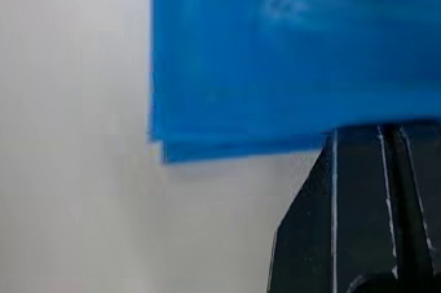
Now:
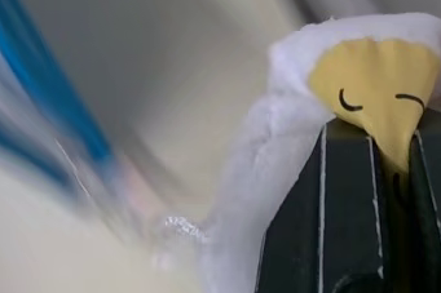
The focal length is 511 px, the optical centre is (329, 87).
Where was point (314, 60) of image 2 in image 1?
moved
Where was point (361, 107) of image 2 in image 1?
moved
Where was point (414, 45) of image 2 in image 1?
moved
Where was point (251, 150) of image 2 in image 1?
moved
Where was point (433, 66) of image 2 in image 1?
moved
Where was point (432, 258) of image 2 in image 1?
on the gripper
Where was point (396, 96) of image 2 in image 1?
moved
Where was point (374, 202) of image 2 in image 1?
on the gripper
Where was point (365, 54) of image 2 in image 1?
moved
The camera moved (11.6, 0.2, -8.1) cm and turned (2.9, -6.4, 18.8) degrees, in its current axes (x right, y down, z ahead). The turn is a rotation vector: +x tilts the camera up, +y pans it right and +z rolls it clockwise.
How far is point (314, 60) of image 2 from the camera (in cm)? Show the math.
Match in image 1: it moved, so can't triangulate
Depth ~ 8.9 cm
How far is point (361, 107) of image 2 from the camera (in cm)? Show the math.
Match in image 1: it moved, so can't triangulate
Depth ~ 7.9 cm
